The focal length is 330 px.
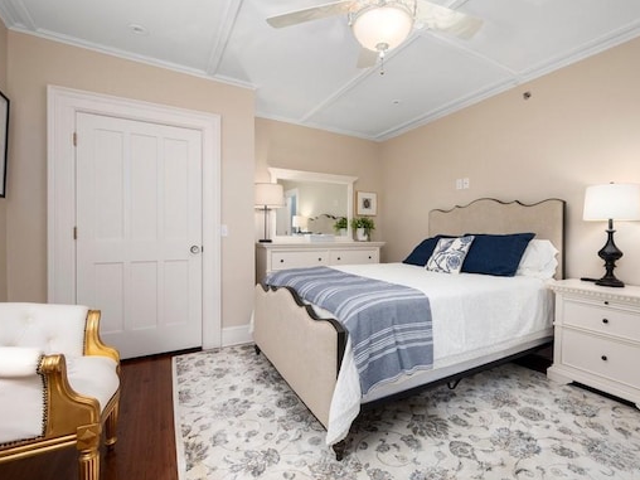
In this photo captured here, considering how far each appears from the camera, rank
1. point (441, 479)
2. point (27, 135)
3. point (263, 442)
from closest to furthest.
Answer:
point (441, 479) < point (263, 442) < point (27, 135)

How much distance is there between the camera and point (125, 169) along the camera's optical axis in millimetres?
2858

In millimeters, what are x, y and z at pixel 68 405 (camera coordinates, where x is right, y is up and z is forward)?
(-882, -584, 1252)

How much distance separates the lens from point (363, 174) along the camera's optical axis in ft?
15.5

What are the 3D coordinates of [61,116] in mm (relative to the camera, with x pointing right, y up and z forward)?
(-1929, 934, 2628)

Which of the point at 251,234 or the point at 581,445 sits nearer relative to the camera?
the point at 581,445

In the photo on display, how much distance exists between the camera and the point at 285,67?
2850 mm

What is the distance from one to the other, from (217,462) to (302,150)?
11.4 feet

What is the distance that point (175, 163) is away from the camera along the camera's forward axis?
9.88ft

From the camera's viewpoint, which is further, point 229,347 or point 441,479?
point 229,347

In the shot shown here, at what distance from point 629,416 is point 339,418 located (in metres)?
1.78

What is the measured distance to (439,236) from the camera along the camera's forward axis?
3.45m

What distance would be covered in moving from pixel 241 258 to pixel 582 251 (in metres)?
2.99

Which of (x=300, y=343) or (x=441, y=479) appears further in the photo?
(x=300, y=343)

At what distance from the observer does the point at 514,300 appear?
2149 mm

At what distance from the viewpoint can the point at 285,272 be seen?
2713mm

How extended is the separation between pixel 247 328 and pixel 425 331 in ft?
6.70

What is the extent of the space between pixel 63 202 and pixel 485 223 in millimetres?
3649

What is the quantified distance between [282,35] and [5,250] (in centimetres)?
247

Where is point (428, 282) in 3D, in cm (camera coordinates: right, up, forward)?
(77, -30, 222)

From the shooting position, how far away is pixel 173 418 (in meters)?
2.01

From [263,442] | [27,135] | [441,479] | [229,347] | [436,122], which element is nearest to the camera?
[441,479]

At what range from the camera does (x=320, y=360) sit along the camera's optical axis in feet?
5.44
